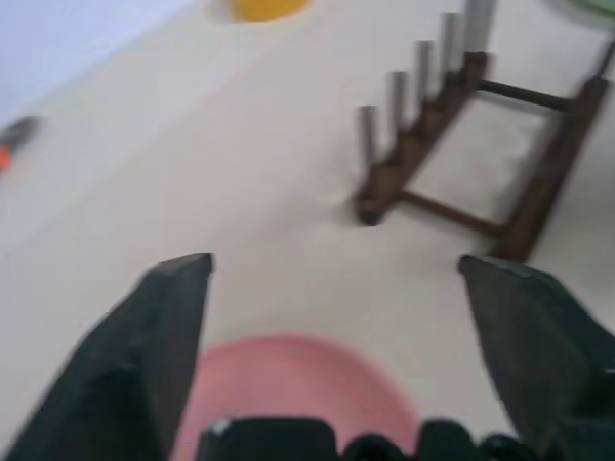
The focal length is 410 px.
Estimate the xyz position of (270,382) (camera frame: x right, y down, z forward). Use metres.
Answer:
(-0.021, 0.086, 0.228)

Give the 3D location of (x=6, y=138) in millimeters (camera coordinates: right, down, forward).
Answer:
(-293, -90, 390)

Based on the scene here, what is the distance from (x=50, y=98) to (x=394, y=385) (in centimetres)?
46.0

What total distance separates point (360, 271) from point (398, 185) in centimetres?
7.1

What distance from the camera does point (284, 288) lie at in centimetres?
26.1

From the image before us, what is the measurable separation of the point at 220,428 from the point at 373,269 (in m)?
0.212

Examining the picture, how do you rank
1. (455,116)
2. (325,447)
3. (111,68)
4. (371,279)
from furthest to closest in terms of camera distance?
1. (111,68)
2. (455,116)
3. (371,279)
4. (325,447)

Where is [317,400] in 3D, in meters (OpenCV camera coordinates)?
(0.005, 0.092, 0.218)

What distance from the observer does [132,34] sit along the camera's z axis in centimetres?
49.0

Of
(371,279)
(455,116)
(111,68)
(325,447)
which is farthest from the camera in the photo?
(111,68)

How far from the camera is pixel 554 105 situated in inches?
12.70

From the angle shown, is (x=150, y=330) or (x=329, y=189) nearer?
(x=150, y=330)

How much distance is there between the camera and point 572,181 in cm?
27.4

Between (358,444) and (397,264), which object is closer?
(358,444)

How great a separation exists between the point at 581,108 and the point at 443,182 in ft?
0.428

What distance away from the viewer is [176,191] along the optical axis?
12.93 inches

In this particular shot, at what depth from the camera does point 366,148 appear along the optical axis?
12.17 inches

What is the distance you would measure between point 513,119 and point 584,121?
49 mm

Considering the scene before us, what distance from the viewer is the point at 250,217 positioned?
0.301 metres

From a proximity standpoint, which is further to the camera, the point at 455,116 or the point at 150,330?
the point at 455,116

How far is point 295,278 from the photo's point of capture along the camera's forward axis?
0.869 feet

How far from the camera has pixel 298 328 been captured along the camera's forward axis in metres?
0.243

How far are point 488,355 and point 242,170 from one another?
0.268 meters
